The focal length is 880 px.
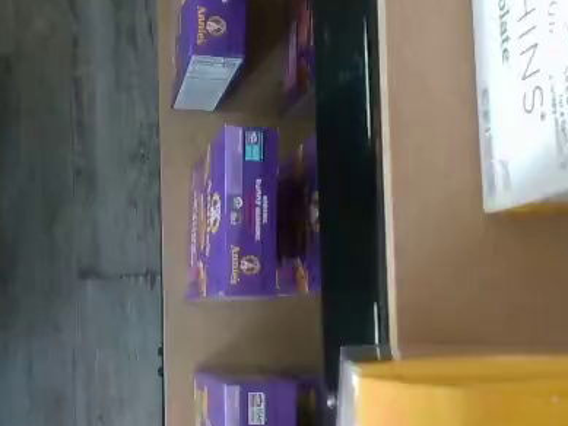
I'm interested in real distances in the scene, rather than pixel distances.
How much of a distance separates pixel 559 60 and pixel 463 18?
0.192 feet

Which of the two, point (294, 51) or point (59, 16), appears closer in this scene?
point (294, 51)

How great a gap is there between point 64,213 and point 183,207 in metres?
0.135

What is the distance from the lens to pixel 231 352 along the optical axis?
88.9 cm

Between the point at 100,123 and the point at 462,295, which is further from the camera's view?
the point at 100,123

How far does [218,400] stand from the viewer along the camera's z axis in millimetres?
716

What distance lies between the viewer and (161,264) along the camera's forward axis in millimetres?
910

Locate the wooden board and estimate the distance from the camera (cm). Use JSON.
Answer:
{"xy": [459, 286], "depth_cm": 25.8}

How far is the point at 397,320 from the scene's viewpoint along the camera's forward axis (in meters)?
0.253

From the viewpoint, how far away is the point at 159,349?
94.1cm

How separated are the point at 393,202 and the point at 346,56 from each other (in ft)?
0.212

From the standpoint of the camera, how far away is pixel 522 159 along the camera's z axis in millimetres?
240

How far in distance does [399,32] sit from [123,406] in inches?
29.01

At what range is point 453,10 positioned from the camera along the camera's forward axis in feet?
0.889

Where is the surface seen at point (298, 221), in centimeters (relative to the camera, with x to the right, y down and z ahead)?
(1.3, 0.7, 80.7)

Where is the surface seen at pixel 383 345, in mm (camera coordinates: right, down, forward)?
(30, 39, 260)

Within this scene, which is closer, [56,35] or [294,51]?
[294,51]

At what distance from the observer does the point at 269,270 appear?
27.62 inches
